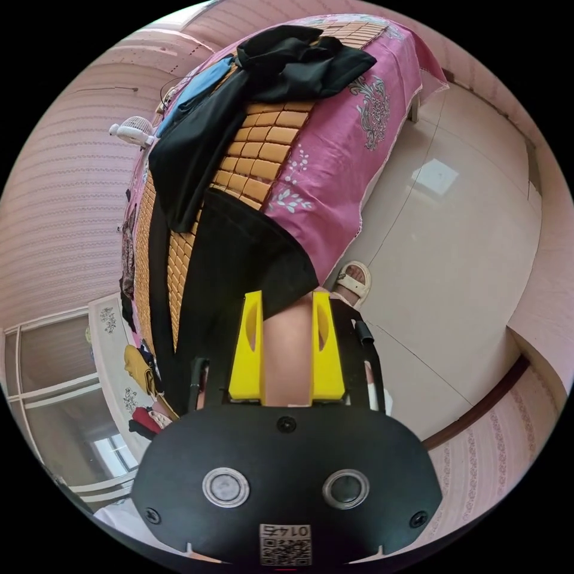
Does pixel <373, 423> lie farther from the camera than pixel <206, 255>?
Nope.
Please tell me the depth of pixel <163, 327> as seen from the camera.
415mm.
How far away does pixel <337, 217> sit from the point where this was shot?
193mm.
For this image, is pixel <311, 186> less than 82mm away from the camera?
Nope.
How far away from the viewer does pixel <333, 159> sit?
146mm.
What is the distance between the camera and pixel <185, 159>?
174mm.
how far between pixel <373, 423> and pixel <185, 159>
330mm.
